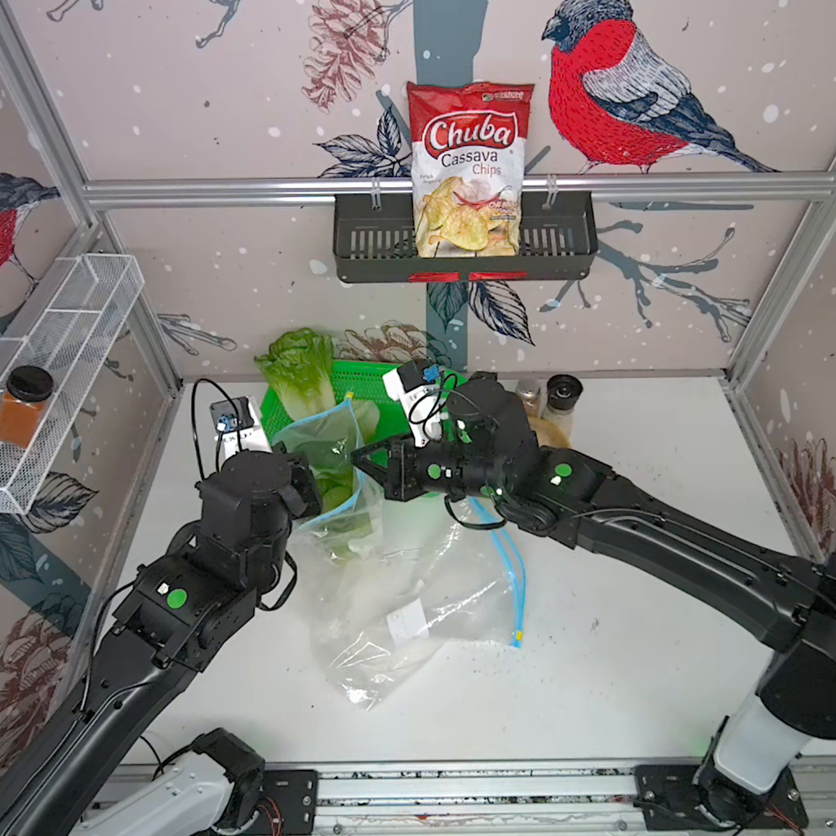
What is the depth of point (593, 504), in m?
0.522
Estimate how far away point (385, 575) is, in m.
0.947
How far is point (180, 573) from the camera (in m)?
0.477
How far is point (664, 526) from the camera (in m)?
0.499
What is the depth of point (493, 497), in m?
0.592
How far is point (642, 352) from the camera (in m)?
1.243
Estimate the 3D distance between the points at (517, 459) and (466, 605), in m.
0.357
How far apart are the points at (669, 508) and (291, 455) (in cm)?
36.5
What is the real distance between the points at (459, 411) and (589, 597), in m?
0.523
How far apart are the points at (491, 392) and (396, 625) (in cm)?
42.1
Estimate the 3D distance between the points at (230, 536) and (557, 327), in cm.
91.0
